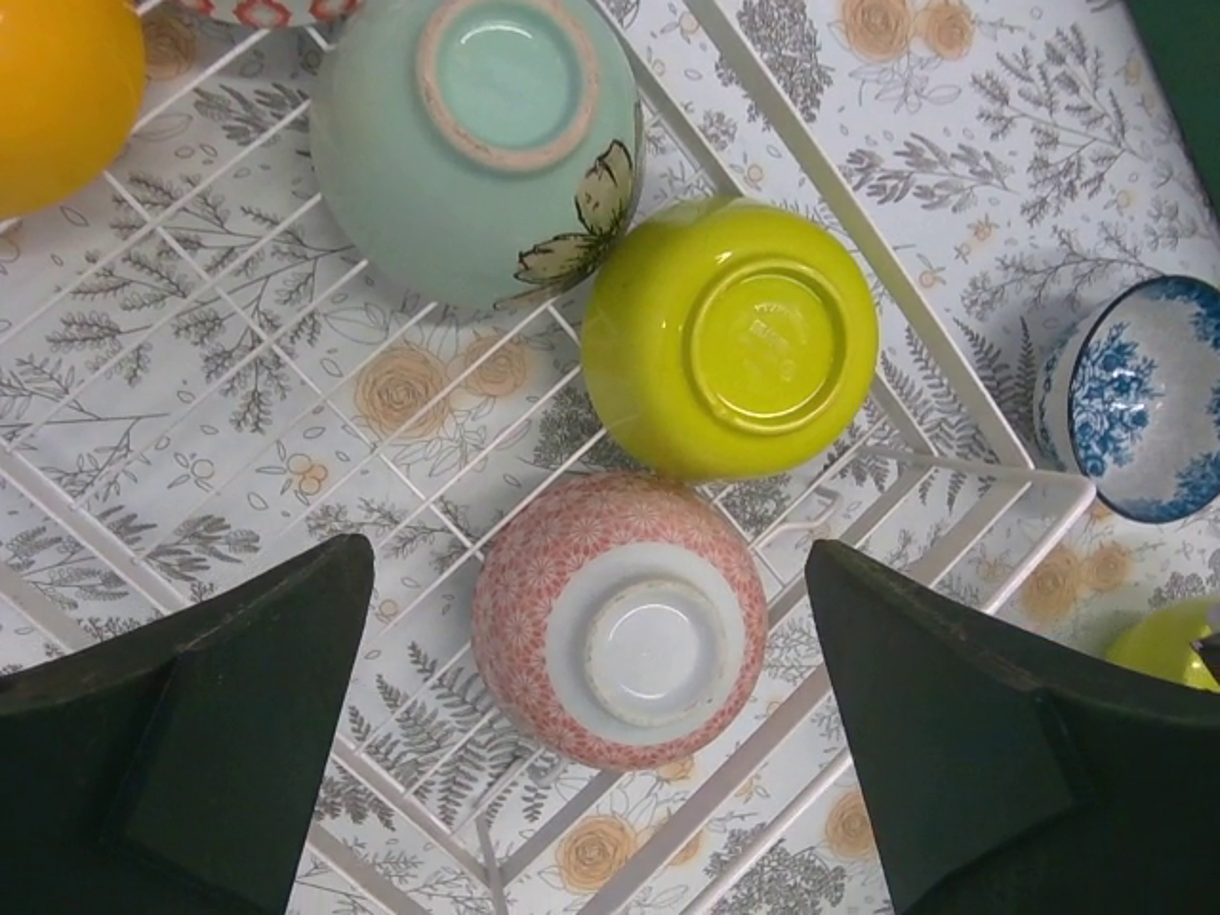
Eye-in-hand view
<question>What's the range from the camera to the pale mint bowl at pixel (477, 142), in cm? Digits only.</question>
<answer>21.2</answer>
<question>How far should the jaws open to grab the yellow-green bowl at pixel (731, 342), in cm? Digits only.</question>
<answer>10.4</answer>
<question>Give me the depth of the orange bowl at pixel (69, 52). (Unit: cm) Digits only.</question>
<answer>20.8</answer>
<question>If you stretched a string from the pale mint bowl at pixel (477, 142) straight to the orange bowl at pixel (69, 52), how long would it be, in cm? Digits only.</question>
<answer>11.7</answer>
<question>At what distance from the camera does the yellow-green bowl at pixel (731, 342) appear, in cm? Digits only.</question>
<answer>24.6</answer>
